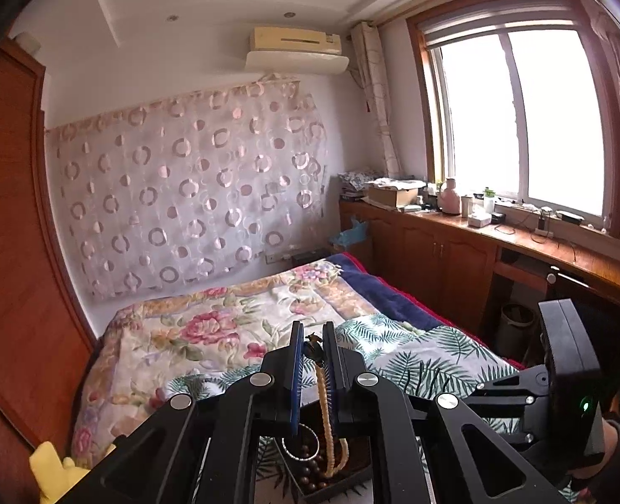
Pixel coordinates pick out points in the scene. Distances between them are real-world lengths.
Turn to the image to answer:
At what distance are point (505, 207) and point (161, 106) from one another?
8.224 ft

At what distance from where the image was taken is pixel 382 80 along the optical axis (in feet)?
5.974

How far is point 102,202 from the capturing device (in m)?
1.475

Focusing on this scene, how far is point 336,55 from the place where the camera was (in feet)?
5.799

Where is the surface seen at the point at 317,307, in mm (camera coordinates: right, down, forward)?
(33, 250, 1161)

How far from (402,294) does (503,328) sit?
2.604ft

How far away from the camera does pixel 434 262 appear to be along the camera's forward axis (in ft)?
4.985

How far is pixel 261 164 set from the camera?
6.467ft

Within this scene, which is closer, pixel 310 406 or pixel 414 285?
pixel 310 406

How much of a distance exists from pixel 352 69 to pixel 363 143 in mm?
767

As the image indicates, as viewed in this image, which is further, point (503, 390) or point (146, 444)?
point (503, 390)

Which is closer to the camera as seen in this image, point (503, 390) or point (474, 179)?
point (503, 390)

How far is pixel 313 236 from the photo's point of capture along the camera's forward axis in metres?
2.323

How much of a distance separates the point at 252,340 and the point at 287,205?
1.399 m

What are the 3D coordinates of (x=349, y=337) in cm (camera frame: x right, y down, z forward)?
(13.9, 30.0, 87.2)

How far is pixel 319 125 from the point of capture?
6.801 feet

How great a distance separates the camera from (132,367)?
29.61 inches
